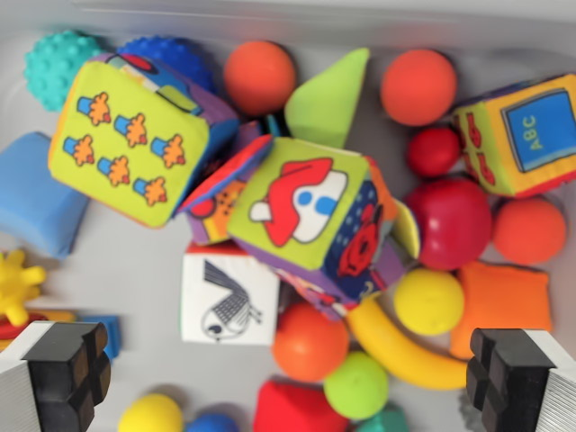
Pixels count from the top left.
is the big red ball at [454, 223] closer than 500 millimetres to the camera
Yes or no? yes
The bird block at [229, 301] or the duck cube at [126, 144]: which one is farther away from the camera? the bird block
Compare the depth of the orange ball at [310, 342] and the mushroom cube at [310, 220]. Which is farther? the orange ball
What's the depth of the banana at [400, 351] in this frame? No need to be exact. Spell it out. four hundred twenty-five millimetres
